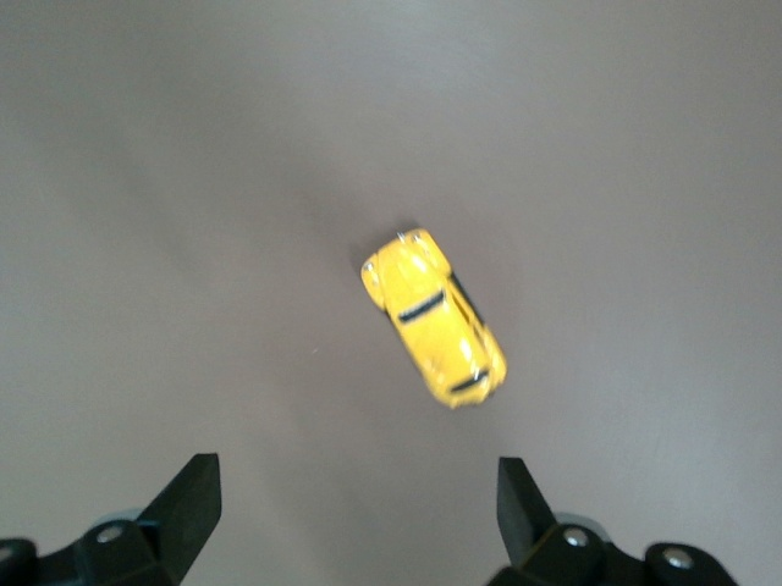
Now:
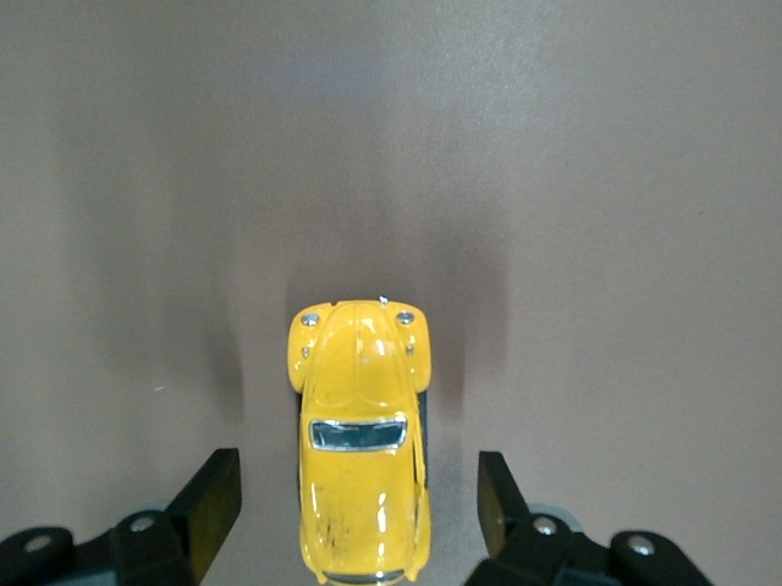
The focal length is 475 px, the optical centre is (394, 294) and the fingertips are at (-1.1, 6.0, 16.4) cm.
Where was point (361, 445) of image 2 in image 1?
[426, 311]
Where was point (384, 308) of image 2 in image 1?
[402, 239]
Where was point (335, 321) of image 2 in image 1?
[381, 260]
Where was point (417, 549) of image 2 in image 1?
[491, 353]
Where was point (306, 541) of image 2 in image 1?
[427, 377]
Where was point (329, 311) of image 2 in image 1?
[376, 257]
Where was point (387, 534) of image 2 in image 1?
[466, 350]
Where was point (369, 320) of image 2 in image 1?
[398, 250]
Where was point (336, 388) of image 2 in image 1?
[400, 292]
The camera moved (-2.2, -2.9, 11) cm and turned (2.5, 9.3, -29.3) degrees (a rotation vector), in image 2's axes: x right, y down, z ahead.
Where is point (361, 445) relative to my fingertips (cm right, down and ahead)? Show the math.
Same point in image 1: (426, 311)
Lens distortion: small
With the camera's turn undone = (426, 311) rotated by (-2.5, -9.3, 29.3) degrees = (334, 325)
Parallax in y = 325 - 445 = -120 px
Pixels from centre = 325 - 294 = 31 px
Depth = (focal length * move down - pixels from centre * move ahead) / parallax = (475 * (-2.9) - 31 * 11) / (-120) = (-1377.5 - 341) / (-120) = -1718.5 / (-120) = 14.3 cm
Right of the camera = (x - centre x) * depth / focal length = (361 - 394) * 14.3 / 475 = -1.0 cm
Down from the camera = (y - centre y) * depth / focal length = (445 - 294) * 14.3 / 475 = 4.5 cm
Offset = (right, down, depth) - fingertips = (-1.0, 4.5, 14.3) - (-1.1, 6.0, 16.4) = (0.1, -1.5, -2.1) cm
Between the fingers? maybe
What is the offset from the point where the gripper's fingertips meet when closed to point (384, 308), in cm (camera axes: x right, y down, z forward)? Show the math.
Same point in image 1: (402, 239)
Lens distortion: small
With the camera's turn undone = (402, 239) rotated by (-2.5, -9.3, 29.3) degrees = (349, 250)
Parallax in y = 250 - 308 = -58 px
Pixels from centre = 250 - 294 = -44 px
Depth = (focal length * move down - pixels from centre * move ahead) / parallax = (475 * (-2.9) - (-44) * 11) / (-58) = (-1377.5 - (-484)) / (-58) = -893.5 / (-58) = 15.4 cm
Right of the camera = (x - centre x) * depth / focal length = (384 - 394) * 15.4 / 475 = -0.3 cm
Down from the camera = (y - centre y) * depth / focal length = (308 - 294) * 15.4 / 475 = 0.5 cm
Offset = (right, down, depth) - fingertips = (-0.3, 0.5, 15.4) - (-1.1, 6.0, 16.4) = (0.8, -5.5, -1.0) cm
Between the fingers? no
